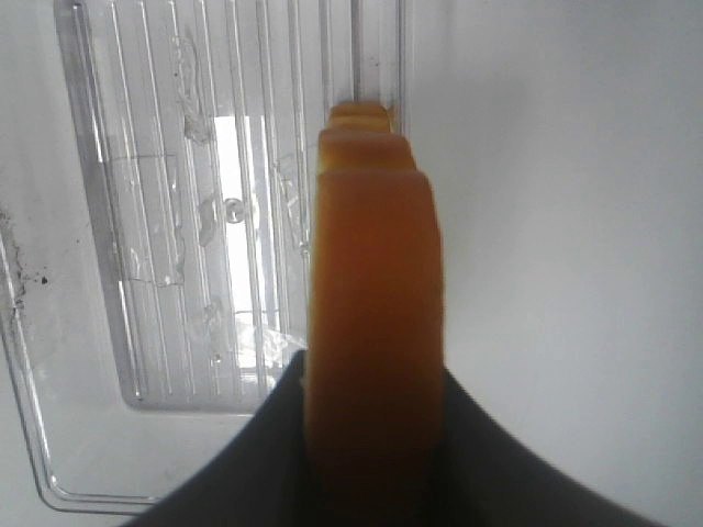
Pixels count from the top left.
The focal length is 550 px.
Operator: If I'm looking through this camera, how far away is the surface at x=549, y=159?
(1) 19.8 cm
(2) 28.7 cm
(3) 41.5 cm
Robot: (1)
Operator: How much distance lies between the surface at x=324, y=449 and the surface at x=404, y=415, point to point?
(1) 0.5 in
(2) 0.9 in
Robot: (1)
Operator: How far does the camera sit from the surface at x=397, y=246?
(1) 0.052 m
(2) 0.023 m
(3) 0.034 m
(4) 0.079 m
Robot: (4)
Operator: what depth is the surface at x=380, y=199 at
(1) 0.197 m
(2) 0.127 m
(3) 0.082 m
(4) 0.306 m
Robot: (3)
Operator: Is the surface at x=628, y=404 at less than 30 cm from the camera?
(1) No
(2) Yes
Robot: (2)
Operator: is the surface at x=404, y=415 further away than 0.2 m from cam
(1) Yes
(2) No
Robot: (2)
